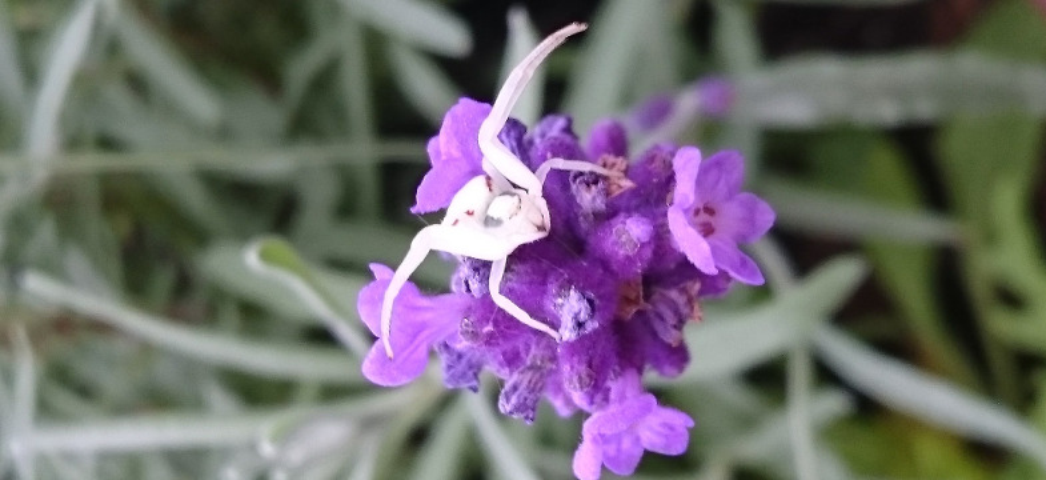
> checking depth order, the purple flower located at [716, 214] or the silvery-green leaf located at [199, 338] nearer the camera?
The purple flower
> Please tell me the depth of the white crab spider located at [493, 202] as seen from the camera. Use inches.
Around 3.5 inches
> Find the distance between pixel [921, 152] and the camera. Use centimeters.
Around 19.5 centimeters
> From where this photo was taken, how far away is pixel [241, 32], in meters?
Around 0.177 meters
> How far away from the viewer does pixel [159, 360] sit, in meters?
Around 0.165 meters
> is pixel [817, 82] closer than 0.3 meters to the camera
Yes
